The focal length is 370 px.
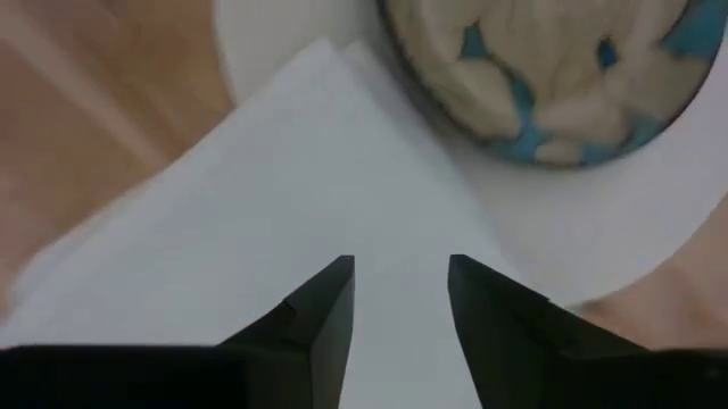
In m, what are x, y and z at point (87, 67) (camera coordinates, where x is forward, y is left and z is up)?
(0.181, 0.139, 0.069)

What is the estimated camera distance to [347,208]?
20.6cm

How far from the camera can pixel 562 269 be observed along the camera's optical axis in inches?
9.10

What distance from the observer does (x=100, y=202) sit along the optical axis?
18.6 centimetres

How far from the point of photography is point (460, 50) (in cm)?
19.8

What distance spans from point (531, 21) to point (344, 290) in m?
0.203

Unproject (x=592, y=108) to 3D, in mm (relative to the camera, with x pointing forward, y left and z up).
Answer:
(211, -130, 57)

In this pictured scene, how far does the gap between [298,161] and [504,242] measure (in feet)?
0.429

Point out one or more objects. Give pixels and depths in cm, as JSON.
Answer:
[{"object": "napkin", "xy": [284, 205], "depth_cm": 20.0}]

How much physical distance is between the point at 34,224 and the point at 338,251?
0.499 ft

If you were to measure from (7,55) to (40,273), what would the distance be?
0.349ft

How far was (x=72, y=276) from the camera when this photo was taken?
0.608 feet

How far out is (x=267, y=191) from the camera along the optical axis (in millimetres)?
198

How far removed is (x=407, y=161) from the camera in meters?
0.209

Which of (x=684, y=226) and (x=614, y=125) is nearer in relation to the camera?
(x=614, y=125)

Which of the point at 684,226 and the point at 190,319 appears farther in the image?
the point at 684,226

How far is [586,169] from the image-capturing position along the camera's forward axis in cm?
22.9
